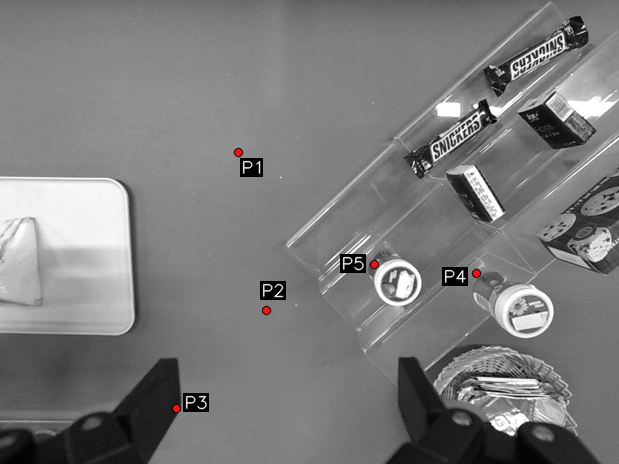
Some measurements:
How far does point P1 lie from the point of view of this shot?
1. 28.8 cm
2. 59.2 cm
2
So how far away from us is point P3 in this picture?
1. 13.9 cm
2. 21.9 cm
1
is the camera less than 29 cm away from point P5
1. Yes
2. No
2
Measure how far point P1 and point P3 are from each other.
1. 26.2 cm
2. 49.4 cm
2
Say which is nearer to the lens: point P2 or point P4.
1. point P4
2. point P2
1
